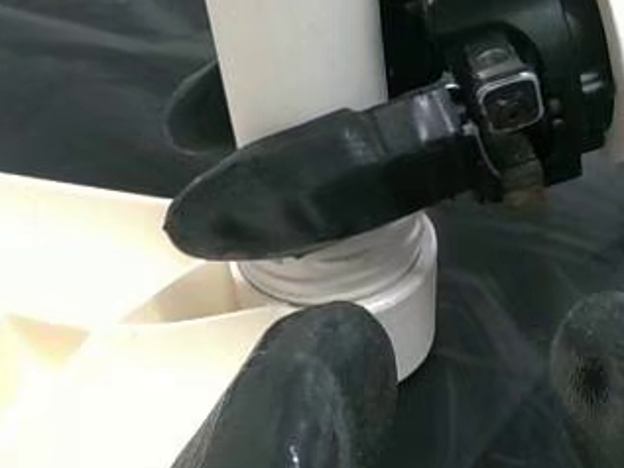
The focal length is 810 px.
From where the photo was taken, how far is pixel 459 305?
242mm

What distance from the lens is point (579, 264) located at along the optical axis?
25.6cm

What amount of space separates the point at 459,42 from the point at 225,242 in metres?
0.067

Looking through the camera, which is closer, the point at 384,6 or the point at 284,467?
the point at 284,467

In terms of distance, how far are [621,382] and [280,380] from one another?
0.111 feet

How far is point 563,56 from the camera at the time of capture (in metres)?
0.163

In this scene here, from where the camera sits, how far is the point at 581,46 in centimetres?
16.3

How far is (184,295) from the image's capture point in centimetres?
21.7

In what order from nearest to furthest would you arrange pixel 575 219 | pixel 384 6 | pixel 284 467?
pixel 284 467 < pixel 384 6 < pixel 575 219

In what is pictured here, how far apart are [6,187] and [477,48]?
143mm

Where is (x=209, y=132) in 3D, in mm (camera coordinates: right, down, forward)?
(-27, -27, 221)

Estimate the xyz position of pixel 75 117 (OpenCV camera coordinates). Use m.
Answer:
(-0.100, -0.049, 0.358)

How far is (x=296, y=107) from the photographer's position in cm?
17.8

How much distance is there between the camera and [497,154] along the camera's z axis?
0.553 ft

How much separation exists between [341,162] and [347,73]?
2.3 cm

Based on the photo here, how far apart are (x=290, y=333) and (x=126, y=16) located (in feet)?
1.235

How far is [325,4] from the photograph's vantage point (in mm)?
169

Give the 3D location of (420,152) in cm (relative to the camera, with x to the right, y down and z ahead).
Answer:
(2.3, -1.7, 16.6)

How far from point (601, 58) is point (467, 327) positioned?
0.319ft

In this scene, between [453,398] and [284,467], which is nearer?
[284,467]

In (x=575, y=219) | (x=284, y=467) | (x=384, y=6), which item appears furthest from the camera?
(x=575, y=219)

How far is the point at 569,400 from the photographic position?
0.093m

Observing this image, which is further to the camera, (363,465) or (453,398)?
(453,398)
